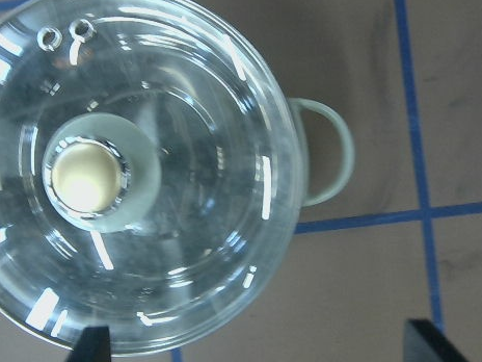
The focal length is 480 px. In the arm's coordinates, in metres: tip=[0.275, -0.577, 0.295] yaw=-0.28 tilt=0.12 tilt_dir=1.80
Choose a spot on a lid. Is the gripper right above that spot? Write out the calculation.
Lid: pixel (118, 184)
Where the gripper would land: (251, 241)
Offset right in the picture ≈ -0.072 m
Offset up in the picture ≈ 0.044 m
Picture right, in the arm's axes = (cos(yaw), sin(yaw)) = (cos(-0.28), sin(-0.28)) = (0.961, -0.276)
Picture up, in the arm's axes = (-sin(yaw), cos(yaw)) = (0.276, 0.961)
Move = offset right * picture right + offset up * picture up = -0.072 * (0.961, -0.276) + 0.044 * (0.276, 0.961) = (-0.057, 0.062) m
New position = tip + move = (0.275, -0.577) + (-0.057, 0.062) = (0.218, -0.515) m
Length of the move = sqrt((-0.057)^2 + 0.062^2) = 0.084 m
Lined up (within 0.02 m)? 0.084 >= 0.02, so no
